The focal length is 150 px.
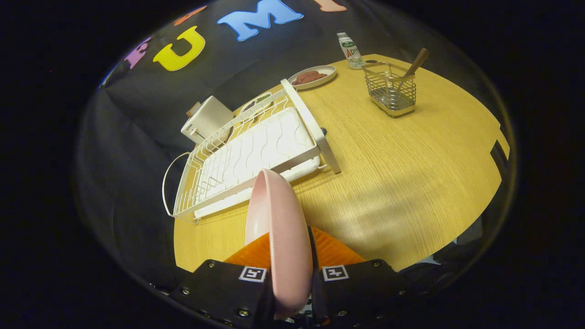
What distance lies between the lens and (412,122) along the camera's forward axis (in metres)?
0.20

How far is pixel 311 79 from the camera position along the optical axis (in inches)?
18.07

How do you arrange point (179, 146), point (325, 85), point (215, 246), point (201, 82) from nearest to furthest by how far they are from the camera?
1. point (215, 246)
2. point (325, 85)
3. point (201, 82)
4. point (179, 146)

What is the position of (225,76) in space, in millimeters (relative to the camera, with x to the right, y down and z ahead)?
(-362, -540, 545)

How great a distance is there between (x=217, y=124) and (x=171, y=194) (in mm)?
687

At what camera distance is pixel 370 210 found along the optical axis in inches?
6.53

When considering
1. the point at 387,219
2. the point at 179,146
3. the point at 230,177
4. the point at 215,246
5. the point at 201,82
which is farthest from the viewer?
the point at 179,146

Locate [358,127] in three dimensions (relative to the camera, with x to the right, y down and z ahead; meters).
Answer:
(0.117, -0.094, 0.257)

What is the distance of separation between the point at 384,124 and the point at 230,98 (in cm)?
74.6

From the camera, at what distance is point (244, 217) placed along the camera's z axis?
0.26 meters

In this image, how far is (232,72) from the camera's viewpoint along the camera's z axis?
0.54 meters

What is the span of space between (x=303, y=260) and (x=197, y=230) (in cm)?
37.8

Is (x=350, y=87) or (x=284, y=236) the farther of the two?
(x=350, y=87)

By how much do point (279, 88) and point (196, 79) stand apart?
1.541ft

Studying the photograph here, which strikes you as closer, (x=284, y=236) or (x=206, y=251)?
(x=284, y=236)

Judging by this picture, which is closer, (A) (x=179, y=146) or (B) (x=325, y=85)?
(B) (x=325, y=85)

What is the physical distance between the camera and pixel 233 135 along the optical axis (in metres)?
0.49

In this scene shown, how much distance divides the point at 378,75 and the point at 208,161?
0.57 metres

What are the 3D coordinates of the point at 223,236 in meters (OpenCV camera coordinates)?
(-0.152, 0.156, 0.254)

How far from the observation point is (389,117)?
0.773 ft

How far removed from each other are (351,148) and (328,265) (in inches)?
8.30

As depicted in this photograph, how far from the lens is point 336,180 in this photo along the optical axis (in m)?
0.22

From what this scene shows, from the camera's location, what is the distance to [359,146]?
0.759ft
